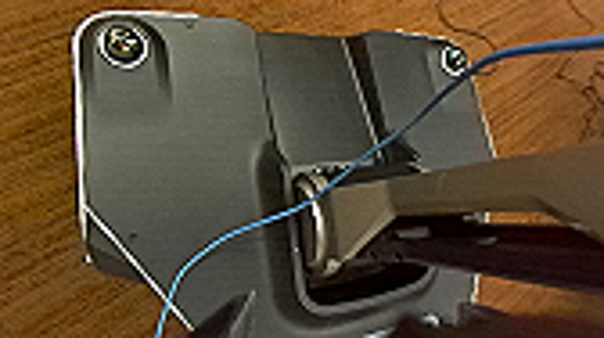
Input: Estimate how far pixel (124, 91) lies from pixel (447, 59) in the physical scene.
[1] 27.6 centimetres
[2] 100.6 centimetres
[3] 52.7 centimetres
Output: [3] 52.7 centimetres
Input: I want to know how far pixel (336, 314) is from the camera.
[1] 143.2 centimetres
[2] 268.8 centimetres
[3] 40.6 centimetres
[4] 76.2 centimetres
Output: [3] 40.6 centimetres
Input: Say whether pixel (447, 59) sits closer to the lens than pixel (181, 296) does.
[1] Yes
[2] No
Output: [2] No
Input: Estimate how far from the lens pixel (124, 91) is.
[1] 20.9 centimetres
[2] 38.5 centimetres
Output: [2] 38.5 centimetres
